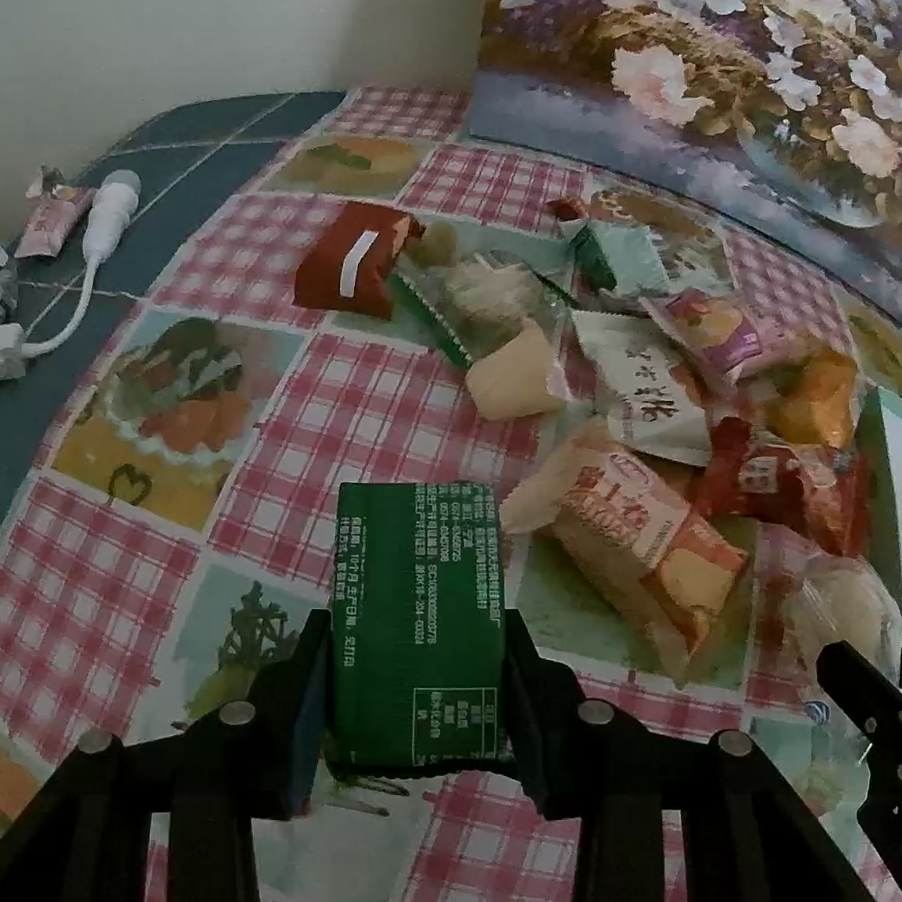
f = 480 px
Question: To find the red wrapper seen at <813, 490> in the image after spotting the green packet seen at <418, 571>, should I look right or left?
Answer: Right

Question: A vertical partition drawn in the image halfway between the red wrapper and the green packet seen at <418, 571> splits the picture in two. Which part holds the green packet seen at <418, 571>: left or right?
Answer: Left

